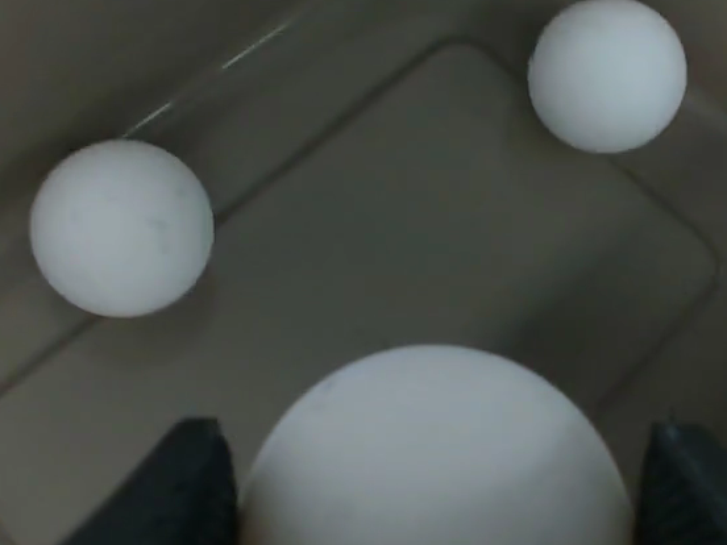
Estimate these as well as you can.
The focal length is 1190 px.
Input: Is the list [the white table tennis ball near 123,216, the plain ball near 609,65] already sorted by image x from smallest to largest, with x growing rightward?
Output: yes
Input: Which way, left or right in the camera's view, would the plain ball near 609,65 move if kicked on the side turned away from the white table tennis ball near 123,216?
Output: left
